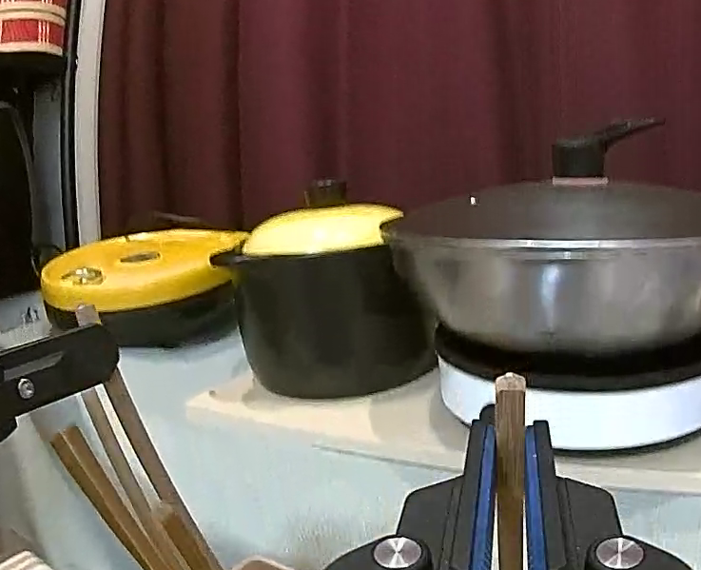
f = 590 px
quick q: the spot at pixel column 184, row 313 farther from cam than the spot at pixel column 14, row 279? No
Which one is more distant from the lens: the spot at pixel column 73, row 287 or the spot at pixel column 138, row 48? spot at pixel column 138, row 48
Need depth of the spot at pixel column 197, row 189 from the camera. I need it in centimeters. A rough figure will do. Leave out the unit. 114
